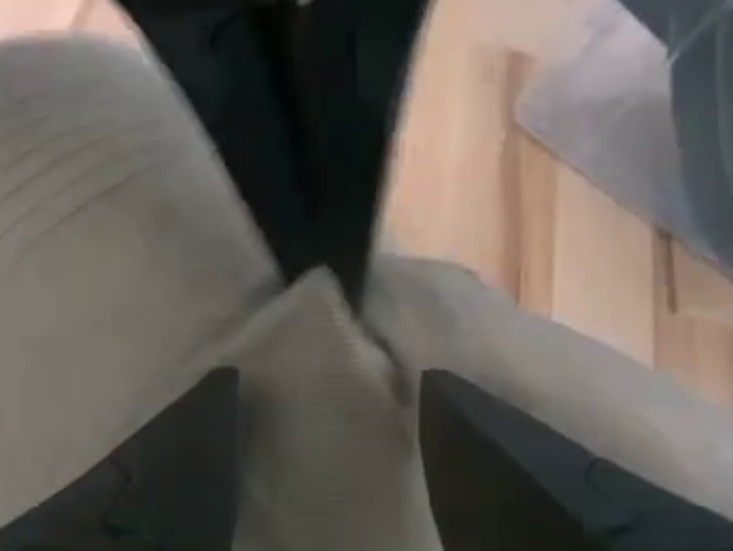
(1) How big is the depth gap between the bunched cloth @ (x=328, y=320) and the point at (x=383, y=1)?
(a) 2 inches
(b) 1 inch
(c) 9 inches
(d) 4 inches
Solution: b
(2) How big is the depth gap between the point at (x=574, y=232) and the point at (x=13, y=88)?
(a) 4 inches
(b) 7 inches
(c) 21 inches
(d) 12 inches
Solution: b
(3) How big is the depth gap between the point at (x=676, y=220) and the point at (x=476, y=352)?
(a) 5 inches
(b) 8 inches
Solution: b
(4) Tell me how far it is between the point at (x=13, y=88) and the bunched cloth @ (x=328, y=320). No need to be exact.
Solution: 3 inches
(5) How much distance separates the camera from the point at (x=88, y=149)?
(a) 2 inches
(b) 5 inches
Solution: b
